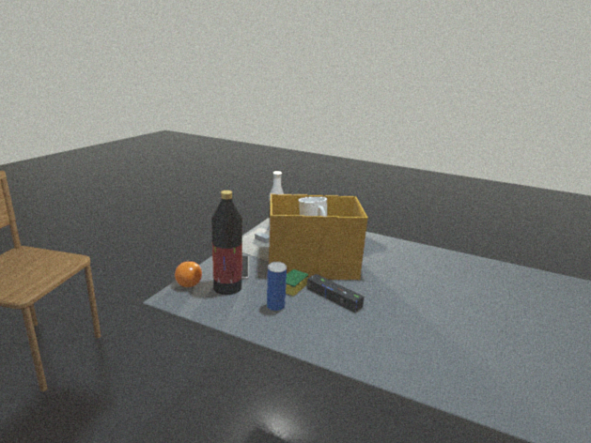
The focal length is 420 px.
Query: At what distance from the camera does the sponge at (295, 282) appear in m?
Result: About 1.29 meters.
Query: At what distance from the camera does pixel (95, 337) appear in m?
Result: About 2.20 meters.
Query: At what distance from the camera does the can at (276, 286) appear in m?
Result: About 1.17 meters.
Query: At what distance from the camera does the box at (335, 293) appear in m?
Result: About 1.25 meters.
Query: At what distance from the camera does the bottle at (226, 247) appear in m?
Result: About 1.21 meters.
Query: At what distance from the camera does pixel (115, 404) appear in m?
Result: About 1.81 meters.
Query: What's the depth of pixel (153, 411) in this frame in m?
Result: About 1.78 meters.
